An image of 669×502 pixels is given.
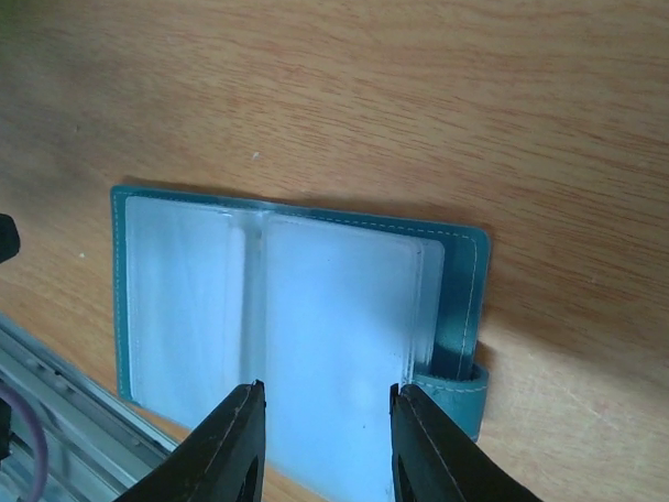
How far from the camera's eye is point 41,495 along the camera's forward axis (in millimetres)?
259

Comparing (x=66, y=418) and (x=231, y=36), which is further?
(x=66, y=418)

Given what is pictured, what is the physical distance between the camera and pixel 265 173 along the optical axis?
6.22 inches

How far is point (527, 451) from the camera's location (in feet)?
0.435

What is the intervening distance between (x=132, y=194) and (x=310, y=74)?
0.092 metres

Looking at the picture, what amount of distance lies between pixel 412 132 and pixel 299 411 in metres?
0.100

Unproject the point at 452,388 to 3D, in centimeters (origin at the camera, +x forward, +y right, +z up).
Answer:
(12.3, 3.4, -3.9)

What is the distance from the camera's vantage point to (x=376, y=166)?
0.139 m

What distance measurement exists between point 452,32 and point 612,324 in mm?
92

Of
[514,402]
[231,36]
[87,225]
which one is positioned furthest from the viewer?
[87,225]

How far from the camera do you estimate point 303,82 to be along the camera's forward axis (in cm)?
14.6

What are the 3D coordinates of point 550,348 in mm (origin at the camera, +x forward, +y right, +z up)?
(125, 62, -28)

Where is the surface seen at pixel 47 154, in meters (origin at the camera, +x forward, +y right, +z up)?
(0.213, -0.144, 0.049)

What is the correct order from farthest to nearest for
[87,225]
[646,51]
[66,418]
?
1. [66,418]
2. [87,225]
3. [646,51]

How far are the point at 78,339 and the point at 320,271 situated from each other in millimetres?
164

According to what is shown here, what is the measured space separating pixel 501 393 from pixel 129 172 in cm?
17.2

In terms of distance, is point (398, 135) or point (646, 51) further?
point (398, 135)

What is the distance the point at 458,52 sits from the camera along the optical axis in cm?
12.4

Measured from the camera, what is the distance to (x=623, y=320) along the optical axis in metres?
0.116

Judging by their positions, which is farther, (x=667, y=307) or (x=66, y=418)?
(x=66, y=418)

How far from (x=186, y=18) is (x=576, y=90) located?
0.451ft

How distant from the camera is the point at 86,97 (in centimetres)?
19.4

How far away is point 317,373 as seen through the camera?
5.65 inches
